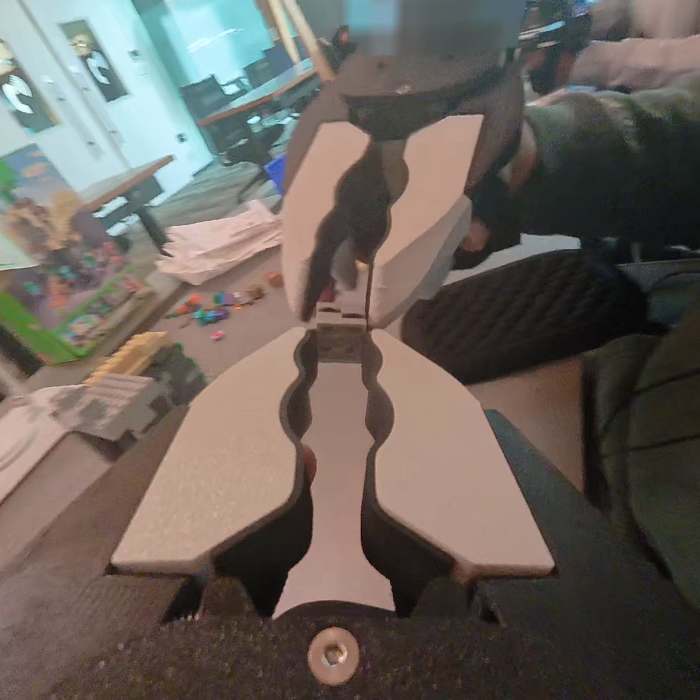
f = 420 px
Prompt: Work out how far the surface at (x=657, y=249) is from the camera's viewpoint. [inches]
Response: roughly 14.0 in

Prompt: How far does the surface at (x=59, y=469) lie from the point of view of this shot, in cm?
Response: roughly 42.9 cm

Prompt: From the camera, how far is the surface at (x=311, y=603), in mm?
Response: roughly 221 mm

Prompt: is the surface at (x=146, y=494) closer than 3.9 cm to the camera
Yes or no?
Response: no

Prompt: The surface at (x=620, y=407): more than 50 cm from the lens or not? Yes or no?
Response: no

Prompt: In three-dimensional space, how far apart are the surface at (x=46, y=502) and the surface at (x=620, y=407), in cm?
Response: roughly 48.5 cm

